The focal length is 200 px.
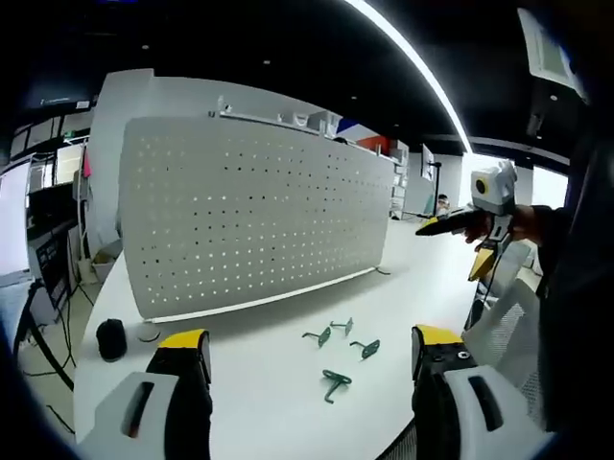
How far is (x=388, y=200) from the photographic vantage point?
628mm

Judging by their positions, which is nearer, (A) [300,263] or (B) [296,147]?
(B) [296,147]

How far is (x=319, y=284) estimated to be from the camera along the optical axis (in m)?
0.525

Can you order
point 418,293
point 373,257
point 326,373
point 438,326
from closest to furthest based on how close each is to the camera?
point 326,373, point 438,326, point 418,293, point 373,257

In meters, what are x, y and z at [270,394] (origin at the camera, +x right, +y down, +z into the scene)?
(-0.052, 0.211, 0.206)

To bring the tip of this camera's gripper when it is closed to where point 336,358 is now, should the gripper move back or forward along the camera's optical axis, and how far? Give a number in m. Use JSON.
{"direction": "forward", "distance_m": 0.160}

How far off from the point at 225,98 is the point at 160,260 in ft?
9.493

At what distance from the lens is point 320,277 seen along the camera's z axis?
1.708ft

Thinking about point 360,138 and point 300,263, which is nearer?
point 300,263

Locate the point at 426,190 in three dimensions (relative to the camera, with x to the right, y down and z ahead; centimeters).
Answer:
(310.5, -121.2, 466.3)

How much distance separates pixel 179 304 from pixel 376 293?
18.48 inches

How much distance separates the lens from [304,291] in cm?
49.8

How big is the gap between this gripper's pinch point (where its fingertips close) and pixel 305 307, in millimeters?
328

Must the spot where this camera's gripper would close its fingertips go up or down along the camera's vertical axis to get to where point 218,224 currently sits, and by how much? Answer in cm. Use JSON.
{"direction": "up", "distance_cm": 7.0}

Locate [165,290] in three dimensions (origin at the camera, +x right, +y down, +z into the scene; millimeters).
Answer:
(-260, 100, 291)

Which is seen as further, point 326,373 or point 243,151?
point 243,151

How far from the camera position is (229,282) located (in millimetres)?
370

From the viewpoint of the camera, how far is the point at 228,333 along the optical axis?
1.032 feet

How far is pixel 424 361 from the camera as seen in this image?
2.63 inches

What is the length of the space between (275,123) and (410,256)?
2.280m

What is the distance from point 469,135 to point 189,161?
5.539 metres

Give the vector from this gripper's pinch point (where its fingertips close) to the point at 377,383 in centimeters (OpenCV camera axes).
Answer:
(10.3, 16.8, 10.5)

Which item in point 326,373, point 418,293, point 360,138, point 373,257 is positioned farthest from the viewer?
point 360,138

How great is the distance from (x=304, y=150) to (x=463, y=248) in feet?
4.188

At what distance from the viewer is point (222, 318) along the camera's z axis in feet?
1.147

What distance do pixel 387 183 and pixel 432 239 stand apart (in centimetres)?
93.4

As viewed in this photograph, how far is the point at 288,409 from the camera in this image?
7.28 inches
